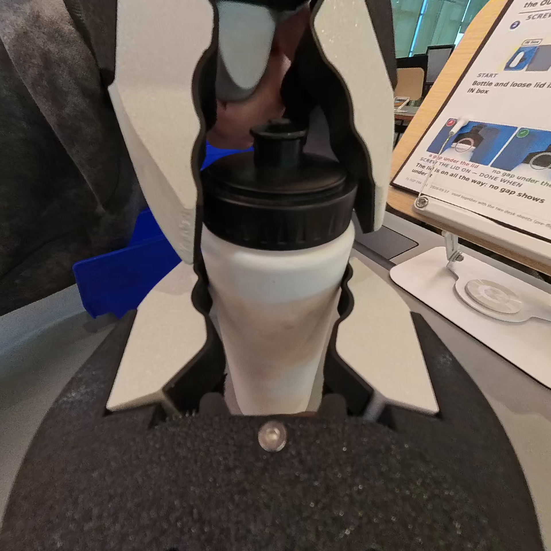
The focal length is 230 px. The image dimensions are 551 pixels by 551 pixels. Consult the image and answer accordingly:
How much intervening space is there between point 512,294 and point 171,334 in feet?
1.416

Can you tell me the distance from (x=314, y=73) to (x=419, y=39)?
7.629 metres

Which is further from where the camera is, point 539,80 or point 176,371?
point 539,80

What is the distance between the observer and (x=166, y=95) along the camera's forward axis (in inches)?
2.73

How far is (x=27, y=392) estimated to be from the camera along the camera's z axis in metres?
0.223

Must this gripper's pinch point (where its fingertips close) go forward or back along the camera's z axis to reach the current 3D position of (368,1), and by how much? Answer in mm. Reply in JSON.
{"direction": "back", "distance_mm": 54}

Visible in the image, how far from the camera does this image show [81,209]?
0.619 feet

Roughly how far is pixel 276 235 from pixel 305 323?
47 mm

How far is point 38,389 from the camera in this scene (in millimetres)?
225

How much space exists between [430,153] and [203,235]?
0.945ft

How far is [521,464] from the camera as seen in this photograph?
18.5cm

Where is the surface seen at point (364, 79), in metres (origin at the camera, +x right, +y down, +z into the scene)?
(0.035, -0.076, 0.090)

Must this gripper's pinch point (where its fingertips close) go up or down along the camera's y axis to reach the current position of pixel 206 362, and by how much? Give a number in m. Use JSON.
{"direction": "down", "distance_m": 0.037}

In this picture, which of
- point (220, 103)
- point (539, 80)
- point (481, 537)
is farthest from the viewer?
point (539, 80)

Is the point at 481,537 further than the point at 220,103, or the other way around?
the point at 220,103

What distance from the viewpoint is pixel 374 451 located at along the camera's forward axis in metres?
0.047

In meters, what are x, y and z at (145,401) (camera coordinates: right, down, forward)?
(-0.033, 0.032, 0.059)

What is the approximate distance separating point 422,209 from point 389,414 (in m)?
0.249

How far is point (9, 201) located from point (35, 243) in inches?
2.57

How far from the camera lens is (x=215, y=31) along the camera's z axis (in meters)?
0.073

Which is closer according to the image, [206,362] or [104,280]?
[206,362]

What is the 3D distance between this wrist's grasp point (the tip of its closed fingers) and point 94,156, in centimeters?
14.3

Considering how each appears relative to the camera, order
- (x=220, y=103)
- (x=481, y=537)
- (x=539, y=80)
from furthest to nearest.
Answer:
(x=539, y=80) > (x=220, y=103) > (x=481, y=537)

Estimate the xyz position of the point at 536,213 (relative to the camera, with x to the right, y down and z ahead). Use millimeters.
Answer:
(222, -52, 197)

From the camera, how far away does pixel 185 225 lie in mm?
75

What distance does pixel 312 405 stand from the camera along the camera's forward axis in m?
0.218

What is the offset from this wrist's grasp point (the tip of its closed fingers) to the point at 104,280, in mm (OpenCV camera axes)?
(-174, 15, 93)
